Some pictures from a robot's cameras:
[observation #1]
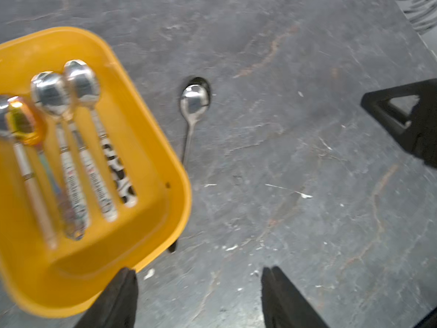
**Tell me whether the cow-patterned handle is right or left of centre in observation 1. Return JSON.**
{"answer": "left"}

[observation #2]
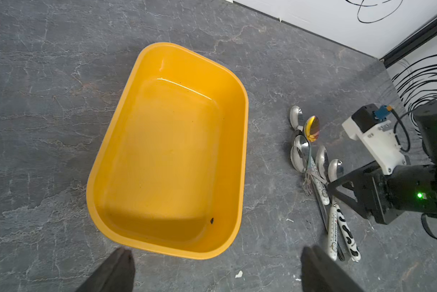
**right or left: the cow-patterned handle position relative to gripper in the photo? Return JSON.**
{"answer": "right"}

